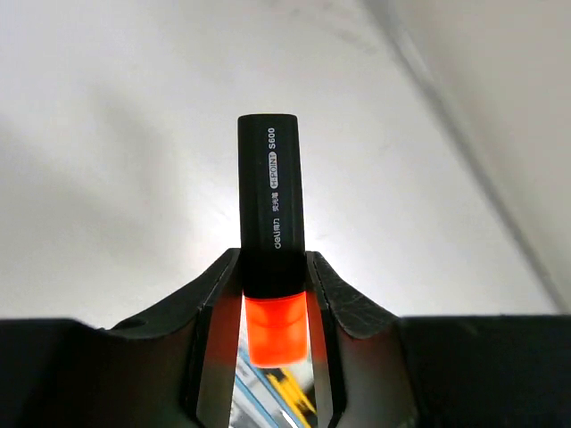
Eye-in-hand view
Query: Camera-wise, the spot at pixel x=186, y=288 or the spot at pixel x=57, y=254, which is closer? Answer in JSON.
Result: {"result": "spot at pixel x=186, y=288"}
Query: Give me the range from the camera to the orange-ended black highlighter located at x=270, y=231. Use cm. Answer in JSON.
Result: {"result_cm": 13.4}
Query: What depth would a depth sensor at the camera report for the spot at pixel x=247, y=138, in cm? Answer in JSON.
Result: {"result_cm": 13.3}
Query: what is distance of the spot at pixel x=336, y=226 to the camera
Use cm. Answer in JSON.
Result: {"result_cm": 28.7}
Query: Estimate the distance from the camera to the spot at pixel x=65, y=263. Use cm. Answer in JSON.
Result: {"result_cm": 21.1}
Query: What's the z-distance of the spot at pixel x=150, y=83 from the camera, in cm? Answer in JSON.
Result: {"result_cm": 22.4}
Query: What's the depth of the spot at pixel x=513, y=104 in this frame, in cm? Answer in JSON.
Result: {"result_cm": 27.8}
